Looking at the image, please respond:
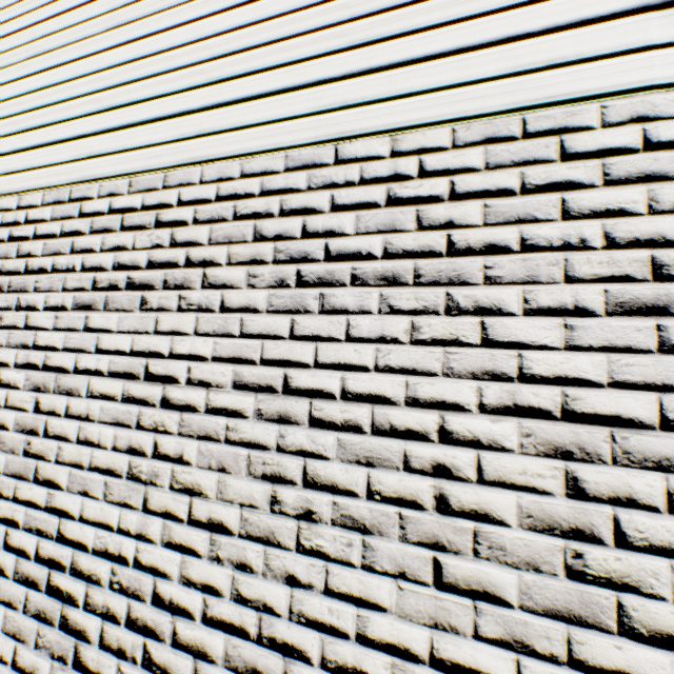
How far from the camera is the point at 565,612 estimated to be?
101cm

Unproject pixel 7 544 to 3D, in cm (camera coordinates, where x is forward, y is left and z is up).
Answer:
(176, 172, -109)

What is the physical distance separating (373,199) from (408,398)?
0.86m

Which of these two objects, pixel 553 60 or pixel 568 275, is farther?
pixel 553 60

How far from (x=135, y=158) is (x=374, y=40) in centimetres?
148

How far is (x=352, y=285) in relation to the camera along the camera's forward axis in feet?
4.66

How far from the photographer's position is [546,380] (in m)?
1.13

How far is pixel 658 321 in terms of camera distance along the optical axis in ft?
3.50

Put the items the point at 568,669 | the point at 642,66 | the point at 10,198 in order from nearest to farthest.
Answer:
the point at 568,669, the point at 642,66, the point at 10,198

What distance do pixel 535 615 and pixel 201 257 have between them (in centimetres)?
192

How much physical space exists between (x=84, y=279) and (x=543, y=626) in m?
2.58

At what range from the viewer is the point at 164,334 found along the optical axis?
169 centimetres

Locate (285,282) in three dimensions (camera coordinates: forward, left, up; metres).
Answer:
(1.52, 0.23, 0.25)

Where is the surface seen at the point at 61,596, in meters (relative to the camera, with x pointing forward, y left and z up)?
(1.60, 1.30, -1.23)

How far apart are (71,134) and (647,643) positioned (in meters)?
3.70

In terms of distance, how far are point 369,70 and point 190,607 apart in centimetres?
250

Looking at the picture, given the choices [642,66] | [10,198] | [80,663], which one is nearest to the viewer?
[642,66]

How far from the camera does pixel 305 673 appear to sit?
120cm

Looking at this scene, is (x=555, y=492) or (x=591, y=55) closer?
(x=555, y=492)

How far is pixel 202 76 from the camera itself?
195cm

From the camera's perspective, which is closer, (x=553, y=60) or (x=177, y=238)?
(x=553, y=60)

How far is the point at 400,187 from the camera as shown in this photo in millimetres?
1431

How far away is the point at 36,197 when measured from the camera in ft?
7.39
